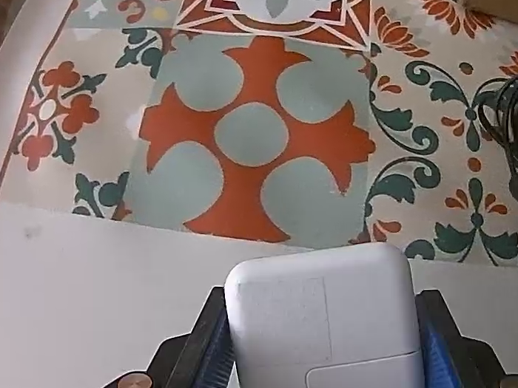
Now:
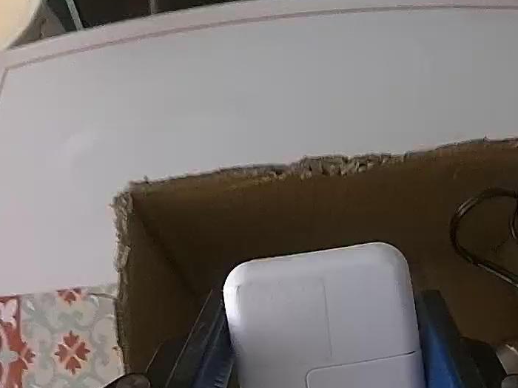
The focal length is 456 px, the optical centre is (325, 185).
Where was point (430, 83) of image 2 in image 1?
out of view
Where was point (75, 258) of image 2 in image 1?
out of view
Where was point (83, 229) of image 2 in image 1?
out of view
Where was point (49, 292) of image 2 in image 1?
out of view
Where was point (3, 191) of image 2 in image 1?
out of view
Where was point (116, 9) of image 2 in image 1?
out of view
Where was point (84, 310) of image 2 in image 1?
out of view
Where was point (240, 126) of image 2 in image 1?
out of view
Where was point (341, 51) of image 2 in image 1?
out of view
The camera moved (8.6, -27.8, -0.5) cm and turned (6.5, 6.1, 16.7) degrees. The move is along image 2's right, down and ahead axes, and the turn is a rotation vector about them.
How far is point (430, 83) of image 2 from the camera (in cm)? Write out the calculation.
In image 1: out of view, so can't triangulate
Estimated depth ≈ 42.8 cm
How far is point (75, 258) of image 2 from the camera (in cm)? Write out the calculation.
In image 1: out of view, so can't triangulate
Estimated depth ≈ 31.1 cm
